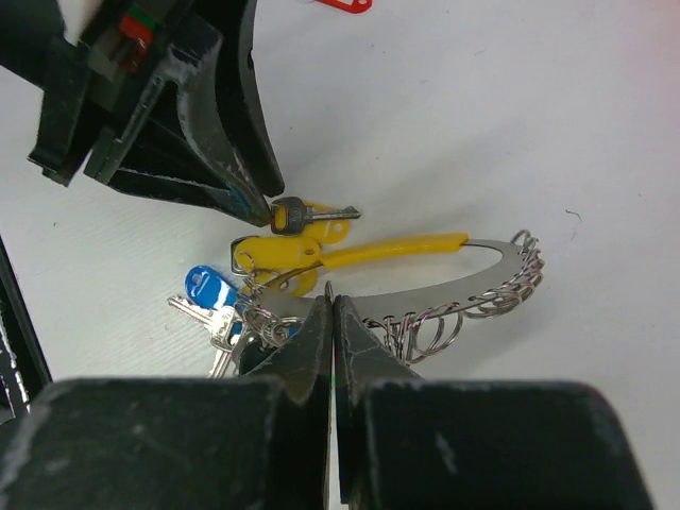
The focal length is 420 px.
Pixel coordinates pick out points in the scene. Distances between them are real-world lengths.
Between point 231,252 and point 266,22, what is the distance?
0.165 metres

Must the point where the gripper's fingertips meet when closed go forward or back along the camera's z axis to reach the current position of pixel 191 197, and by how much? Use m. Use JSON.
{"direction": "forward", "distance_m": 0.044}

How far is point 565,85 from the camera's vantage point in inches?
10.26

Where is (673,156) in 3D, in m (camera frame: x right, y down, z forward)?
(0.199, -0.059, 0.245)

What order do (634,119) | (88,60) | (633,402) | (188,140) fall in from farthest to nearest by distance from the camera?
1. (634,119)
2. (633,402)
3. (188,140)
4. (88,60)

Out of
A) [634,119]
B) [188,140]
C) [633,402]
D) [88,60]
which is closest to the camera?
[88,60]

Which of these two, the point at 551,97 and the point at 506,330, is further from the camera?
the point at 551,97

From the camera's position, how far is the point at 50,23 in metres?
0.118

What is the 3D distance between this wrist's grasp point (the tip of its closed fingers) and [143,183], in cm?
10.2

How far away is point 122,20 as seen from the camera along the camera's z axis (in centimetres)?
10.4

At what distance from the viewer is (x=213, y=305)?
23.0cm

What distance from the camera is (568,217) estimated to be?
0.784 feet

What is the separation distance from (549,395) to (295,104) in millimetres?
262

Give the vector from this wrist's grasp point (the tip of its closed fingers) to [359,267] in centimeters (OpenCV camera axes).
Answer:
(1.3, -1.1, 8.8)

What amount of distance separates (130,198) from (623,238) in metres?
0.294

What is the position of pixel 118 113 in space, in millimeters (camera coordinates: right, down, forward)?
(-70, -46, 131)

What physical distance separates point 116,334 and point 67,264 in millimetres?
55

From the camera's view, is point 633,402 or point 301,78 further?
point 301,78

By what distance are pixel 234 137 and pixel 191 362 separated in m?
0.124

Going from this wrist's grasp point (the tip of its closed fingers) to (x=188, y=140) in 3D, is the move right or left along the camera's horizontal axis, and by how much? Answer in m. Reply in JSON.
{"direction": "left", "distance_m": 0.048}

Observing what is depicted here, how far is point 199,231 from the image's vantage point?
248 millimetres

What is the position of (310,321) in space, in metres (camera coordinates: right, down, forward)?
(-0.008, 0.018, 0.114)

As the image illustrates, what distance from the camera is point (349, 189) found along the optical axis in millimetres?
250

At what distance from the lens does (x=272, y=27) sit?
0.930ft

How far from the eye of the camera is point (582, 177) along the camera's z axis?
0.244 metres

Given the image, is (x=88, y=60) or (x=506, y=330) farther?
(x=506, y=330)

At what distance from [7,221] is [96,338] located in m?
0.099
